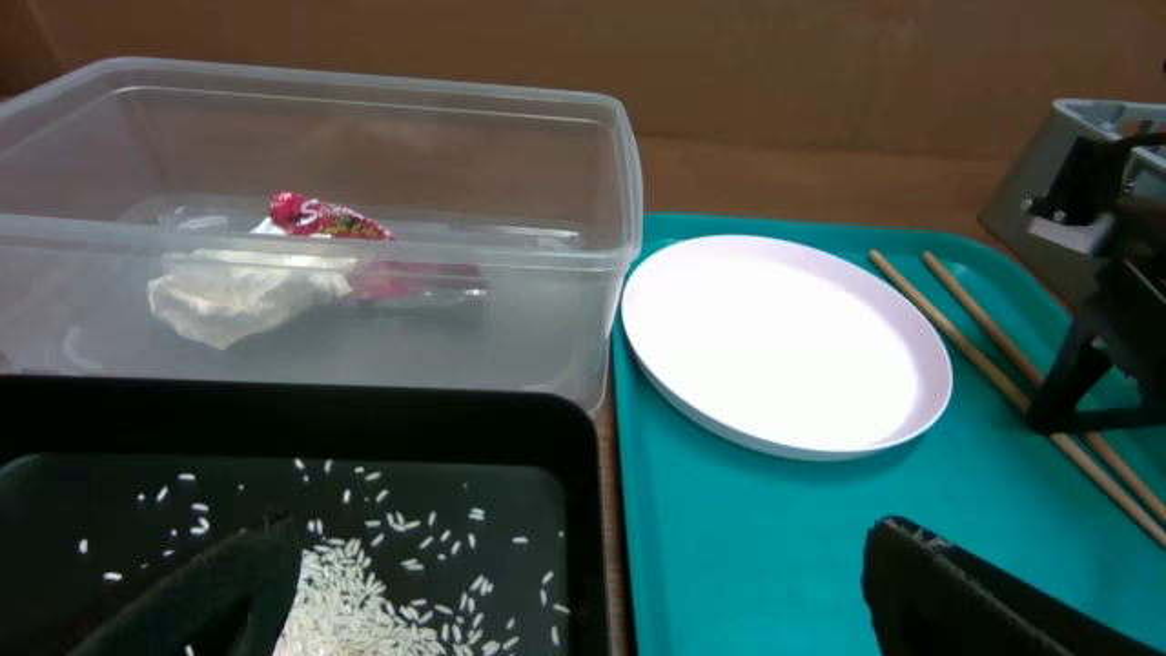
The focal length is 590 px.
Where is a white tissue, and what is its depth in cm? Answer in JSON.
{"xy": [228, 294], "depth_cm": 26.3}
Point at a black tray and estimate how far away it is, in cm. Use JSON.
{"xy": [467, 449], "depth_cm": 26.9}
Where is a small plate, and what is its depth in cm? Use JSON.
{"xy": [787, 348], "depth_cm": 35.2}
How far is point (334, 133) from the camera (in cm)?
37.9
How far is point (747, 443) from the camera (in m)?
0.290
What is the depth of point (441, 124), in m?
0.375
